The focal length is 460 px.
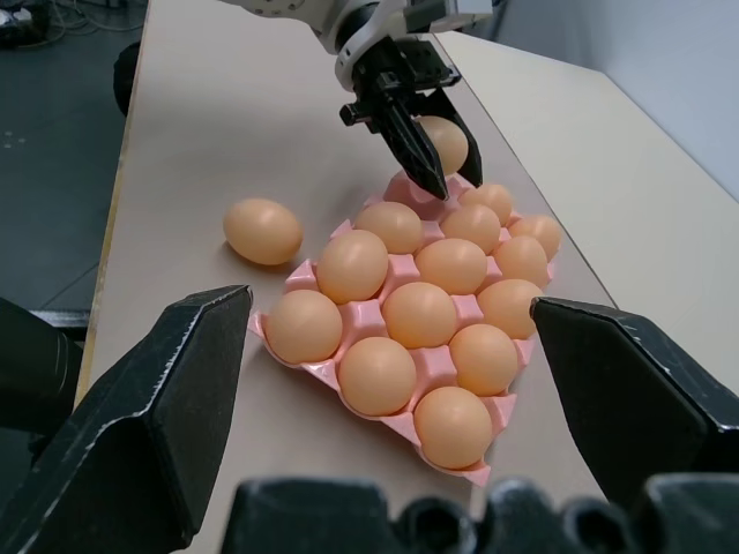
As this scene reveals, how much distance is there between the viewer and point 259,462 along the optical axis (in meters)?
0.211

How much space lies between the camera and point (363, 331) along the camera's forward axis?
242mm

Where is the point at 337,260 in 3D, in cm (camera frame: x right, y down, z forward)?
(-1.5, -0.8, 25.3)

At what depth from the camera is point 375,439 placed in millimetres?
237

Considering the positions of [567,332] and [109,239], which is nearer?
[567,332]

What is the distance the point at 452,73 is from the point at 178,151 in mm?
205

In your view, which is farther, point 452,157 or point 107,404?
point 452,157

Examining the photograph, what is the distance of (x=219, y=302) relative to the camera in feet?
0.275

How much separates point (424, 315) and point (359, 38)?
0.182m

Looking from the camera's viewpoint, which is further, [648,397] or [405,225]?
[405,225]

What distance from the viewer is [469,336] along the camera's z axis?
25.0 cm

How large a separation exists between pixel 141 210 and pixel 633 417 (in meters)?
0.290

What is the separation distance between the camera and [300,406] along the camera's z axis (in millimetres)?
236

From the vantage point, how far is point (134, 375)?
6.2 centimetres

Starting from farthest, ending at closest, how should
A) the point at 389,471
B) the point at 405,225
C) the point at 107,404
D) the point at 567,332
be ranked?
the point at 405,225
the point at 389,471
the point at 567,332
the point at 107,404

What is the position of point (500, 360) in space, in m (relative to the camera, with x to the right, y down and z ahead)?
(0.072, 0.046, 0.242)

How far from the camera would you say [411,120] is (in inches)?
11.60

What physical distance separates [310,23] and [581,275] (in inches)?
11.76

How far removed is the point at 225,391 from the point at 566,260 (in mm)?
379

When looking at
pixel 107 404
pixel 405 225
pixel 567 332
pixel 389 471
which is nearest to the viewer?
pixel 107 404

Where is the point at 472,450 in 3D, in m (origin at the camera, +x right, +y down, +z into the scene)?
(0.050, 0.082, 0.212)

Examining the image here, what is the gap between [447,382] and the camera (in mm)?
239
